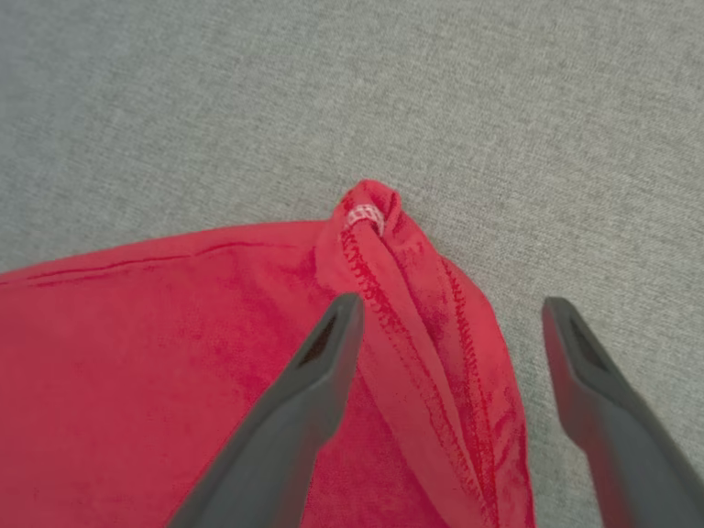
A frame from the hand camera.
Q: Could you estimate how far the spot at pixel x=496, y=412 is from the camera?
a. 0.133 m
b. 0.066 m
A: a
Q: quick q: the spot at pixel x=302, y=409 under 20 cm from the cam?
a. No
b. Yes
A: b
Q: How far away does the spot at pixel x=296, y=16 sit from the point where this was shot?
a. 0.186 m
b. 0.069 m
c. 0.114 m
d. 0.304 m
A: a
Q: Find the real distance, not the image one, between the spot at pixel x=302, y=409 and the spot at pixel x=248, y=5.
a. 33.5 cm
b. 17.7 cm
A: b
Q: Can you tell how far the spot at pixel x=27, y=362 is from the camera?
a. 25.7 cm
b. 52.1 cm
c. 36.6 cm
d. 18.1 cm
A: d
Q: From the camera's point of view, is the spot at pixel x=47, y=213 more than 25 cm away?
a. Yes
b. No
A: b
